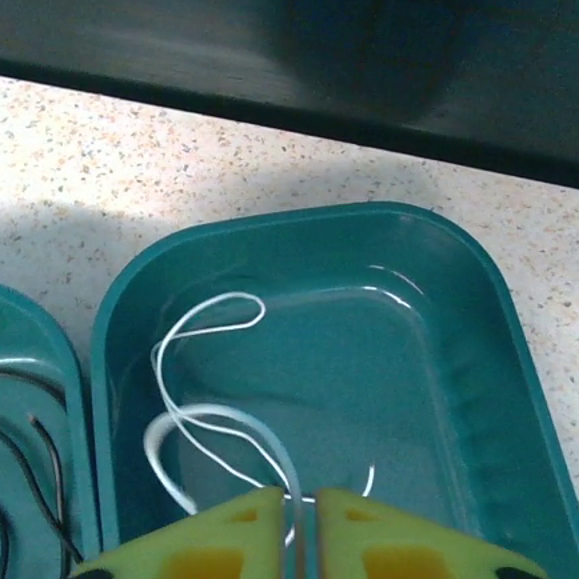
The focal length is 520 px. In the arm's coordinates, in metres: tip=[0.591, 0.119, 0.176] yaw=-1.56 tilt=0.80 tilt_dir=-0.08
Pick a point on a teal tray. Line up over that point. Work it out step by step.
Teal tray: at (387, 355)
Where the gripper would land: (271, 507)
Error right in the picture: about 0.059 m
Error up in the picture: about 0.071 m
Picture right, in the arm's axes = (cos(yaw), sin(yaw)) = (cos(-1.56), sin(-1.56)) = (0.011, -1.000)
Picture up, in the arm's axes = (-sin(yaw), cos(yaw)) = (1.000, 0.011)
Move = error right * picture right + error up * picture up = 0.059 * (0.011, -1.000) + 0.071 * (1.000, 0.011) = (0.072, -0.058) m
Target = tip + move = (0.591, 0.119) + (0.072, -0.058) = (0.663, 0.061) m
Length of the move = sqrt(0.072^2 + (-0.058)^2) = 0.092 m
Lined up before moving (within 0.02 m)? 0.092 >= 0.02, so no
